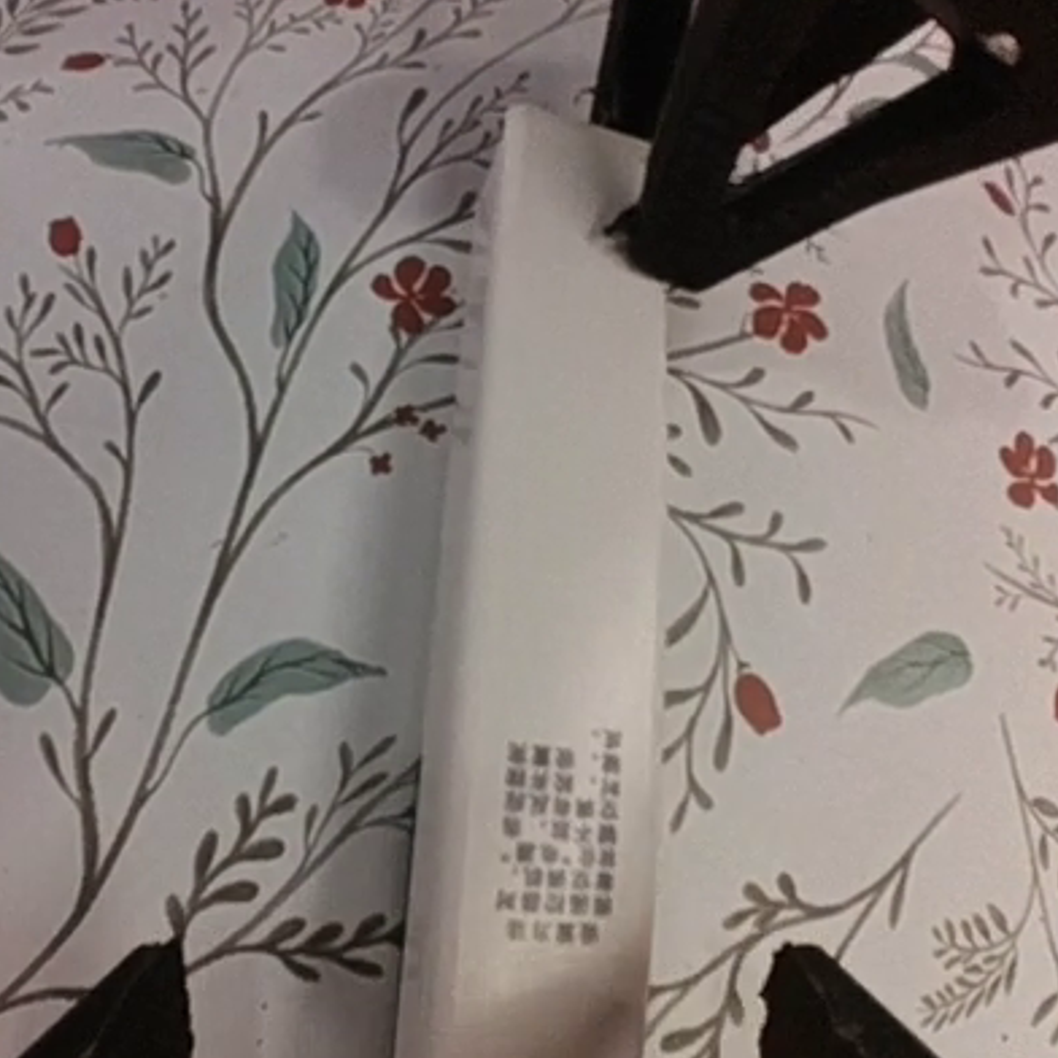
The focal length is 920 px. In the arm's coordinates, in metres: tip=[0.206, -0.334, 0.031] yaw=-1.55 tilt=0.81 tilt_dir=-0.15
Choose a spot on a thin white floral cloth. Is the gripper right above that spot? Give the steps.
Thin white floral cloth: pixel (47, 211)
Going straight down, the gripper lands at: (472, 990)
Error right in the picture ~ -0.077 m
Error up in the picture ~ 0.126 m
Picture right, in the arm's axes = (cos(yaw), sin(yaw)) = (cos(-1.55), sin(-1.55)) = (0.021, -1.000)
Picture up, in the arm's axes = (-sin(yaw), cos(yaw)) = (1.000, 0.021)
Move = error right * picture right + error up * picture up = -0.077 * (0.021, -1.000) + 0.126 * (1.000, 0.021) = (0.124, 0.080) m
Goal = tip + move = (0.206, -0.334) + (0.124, 0.080) = (0.330, -0.254) m
Length of the move = sqrt(0.124**2 + 0.080**2) = 0.148 m
Lined up (within 0.02 m)? 0.148 >= 0.02, so no
